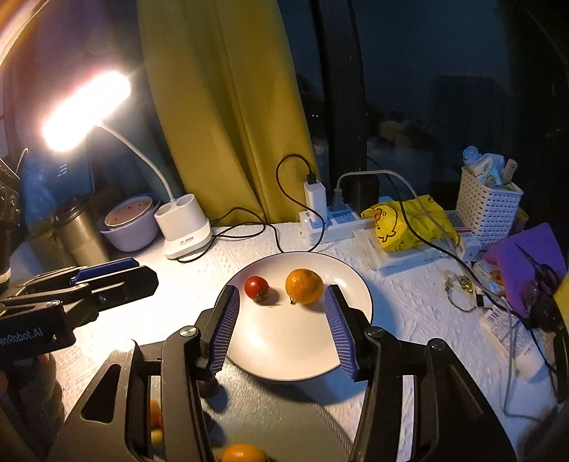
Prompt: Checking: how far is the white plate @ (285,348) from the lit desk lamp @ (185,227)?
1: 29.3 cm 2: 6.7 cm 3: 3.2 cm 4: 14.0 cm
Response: 1

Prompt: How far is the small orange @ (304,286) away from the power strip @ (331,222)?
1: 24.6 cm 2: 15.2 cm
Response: 2

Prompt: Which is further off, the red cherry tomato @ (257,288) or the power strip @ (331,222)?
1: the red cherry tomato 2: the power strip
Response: 2

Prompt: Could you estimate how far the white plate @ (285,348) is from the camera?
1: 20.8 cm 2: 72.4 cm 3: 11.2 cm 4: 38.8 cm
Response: 1

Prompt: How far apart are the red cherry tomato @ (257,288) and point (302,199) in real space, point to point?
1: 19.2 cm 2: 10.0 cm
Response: 1

